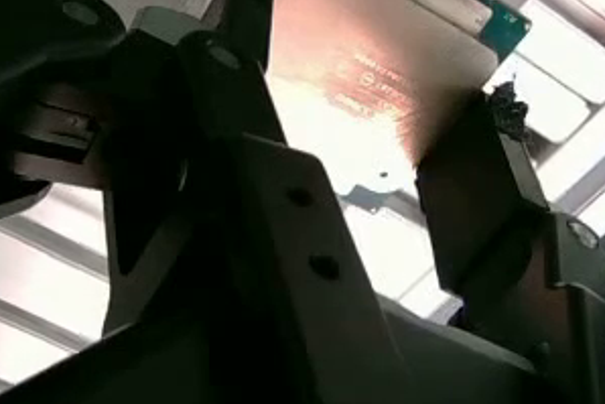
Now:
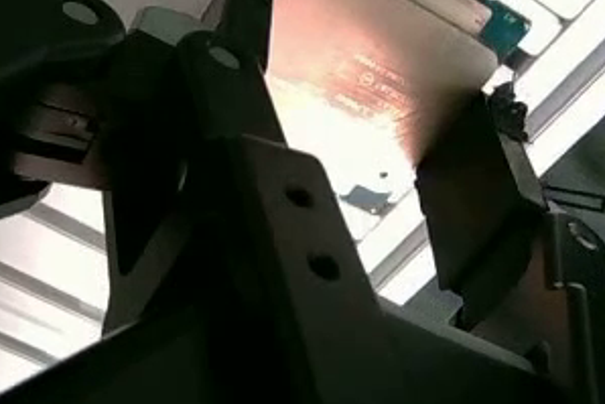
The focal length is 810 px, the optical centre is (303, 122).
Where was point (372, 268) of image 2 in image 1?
hidden
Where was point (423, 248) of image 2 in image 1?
hidden
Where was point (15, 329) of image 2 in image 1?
out of view
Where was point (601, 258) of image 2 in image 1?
on the gripper
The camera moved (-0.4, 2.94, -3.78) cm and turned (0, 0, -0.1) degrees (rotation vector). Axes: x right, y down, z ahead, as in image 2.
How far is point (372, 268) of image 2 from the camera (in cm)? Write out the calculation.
In image 1: hidden, so can't triangulate
Depth by eye ≈ 33.6 cm
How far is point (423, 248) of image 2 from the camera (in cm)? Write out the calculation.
In image 1: hidden, so can't triangulate
Depth by eye ≈ 32.7 cm
